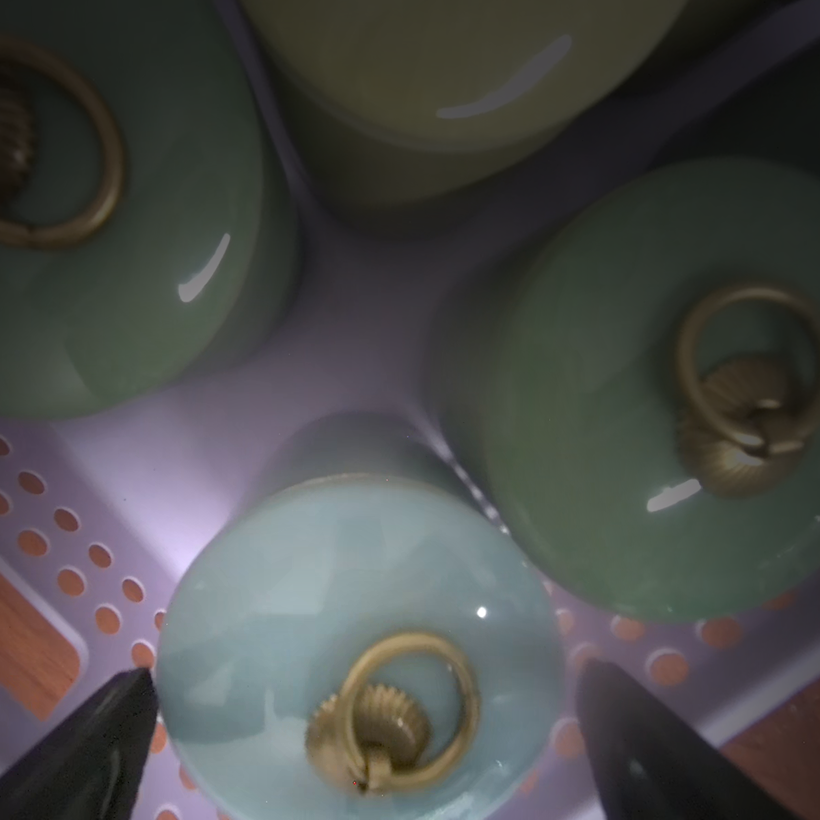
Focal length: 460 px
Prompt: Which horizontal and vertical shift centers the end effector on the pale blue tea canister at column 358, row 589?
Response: Left 0.2 centimeters, up 2.5 centimeters.

